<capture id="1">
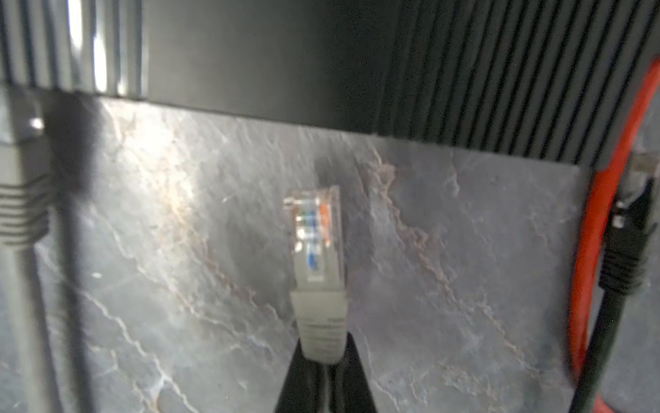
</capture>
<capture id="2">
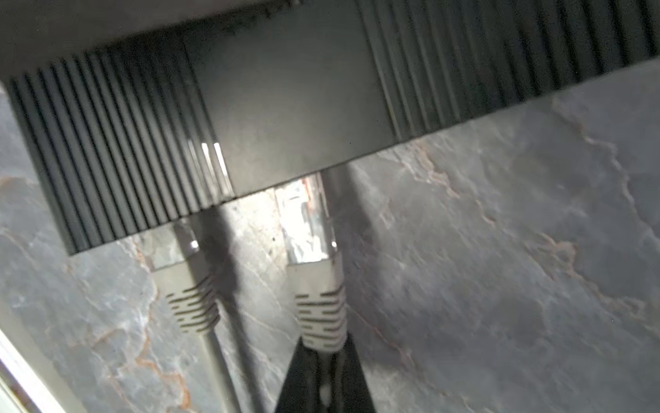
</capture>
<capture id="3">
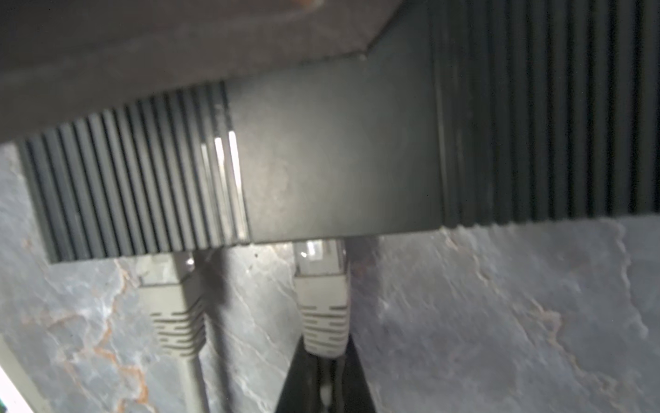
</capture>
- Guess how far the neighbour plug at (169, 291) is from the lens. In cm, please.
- The distance between the lens and the neighbour plug at (169, 291) is 8.2 cm.
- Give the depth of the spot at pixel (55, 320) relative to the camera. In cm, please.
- The spot at pixel (55, 320) sits 11.5 cm from the camera.
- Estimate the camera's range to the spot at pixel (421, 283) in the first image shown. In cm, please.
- The spot at pixel (421, 283) in the first image shown lies at roughly 10.6 cm from the camera.
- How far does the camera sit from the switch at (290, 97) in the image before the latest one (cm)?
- The distance between the lens and the switch at (290, 97) in the image before the latest one is 6.6 cm.
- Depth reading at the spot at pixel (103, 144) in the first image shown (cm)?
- The range from the camera to the spot at pixel (103, 144) in the first image shown is 7.3 cm.
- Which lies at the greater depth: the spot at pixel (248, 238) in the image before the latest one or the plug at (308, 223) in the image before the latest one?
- Between the spot at pixel (248, 238) in the image before the latest one and the plug at (308, 223) in the image before the latest one, the more distant from the lens is the spot at pixel (248, 238) in the image before the latest one.
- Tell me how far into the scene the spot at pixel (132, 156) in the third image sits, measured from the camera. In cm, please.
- From where the picture was taken, the spot at pixel (132, 156) in the third image is about 6.3 cm away.
